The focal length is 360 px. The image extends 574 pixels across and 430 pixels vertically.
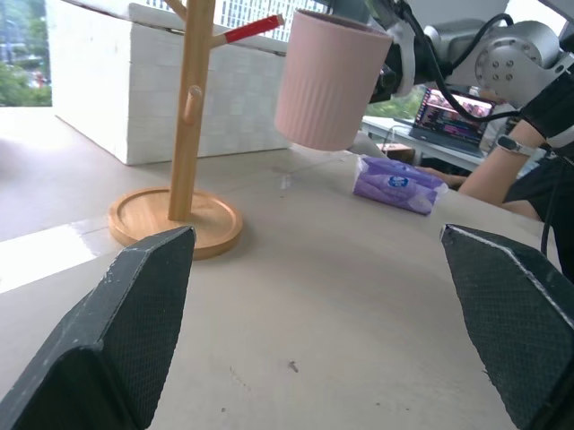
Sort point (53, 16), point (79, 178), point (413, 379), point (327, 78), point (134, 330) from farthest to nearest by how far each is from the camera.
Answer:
1. point (53, 16)
2. point (79, 178)
3. point (327, 78)
4. point (413, 379)
5. point (134, 330)

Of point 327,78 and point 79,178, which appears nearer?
point 327,78

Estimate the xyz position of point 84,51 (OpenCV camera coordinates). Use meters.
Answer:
(-0.264, -0.215, 0.451)

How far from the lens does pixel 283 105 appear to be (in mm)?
361

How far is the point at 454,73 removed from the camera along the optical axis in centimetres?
37.9

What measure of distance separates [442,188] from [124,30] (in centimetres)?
46.8

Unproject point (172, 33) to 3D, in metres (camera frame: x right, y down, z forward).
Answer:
(-0.140, -0.224, 0.425)

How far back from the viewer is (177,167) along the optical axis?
0.322 m

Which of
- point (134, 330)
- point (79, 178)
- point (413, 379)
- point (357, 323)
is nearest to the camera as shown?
point (134, 330)

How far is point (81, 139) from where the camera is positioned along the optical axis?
0.487 m

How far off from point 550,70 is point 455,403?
0.321m

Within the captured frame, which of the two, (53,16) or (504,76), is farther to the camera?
(53,16)

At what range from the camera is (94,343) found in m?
0.055

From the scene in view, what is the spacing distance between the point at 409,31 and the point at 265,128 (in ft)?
0.959

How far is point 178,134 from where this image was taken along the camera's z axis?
0.311 metres

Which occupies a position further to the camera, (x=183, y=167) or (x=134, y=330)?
(x=183, y=167)

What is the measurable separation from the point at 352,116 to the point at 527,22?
7.67 inches

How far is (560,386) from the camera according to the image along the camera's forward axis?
6.9 cm

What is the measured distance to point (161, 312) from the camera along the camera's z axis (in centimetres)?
7.6

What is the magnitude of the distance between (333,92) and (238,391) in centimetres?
25.8

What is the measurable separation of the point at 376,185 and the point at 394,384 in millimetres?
338

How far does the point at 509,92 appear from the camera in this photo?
360 mm

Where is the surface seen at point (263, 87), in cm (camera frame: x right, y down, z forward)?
(-3.9, -20.5, 55.6)
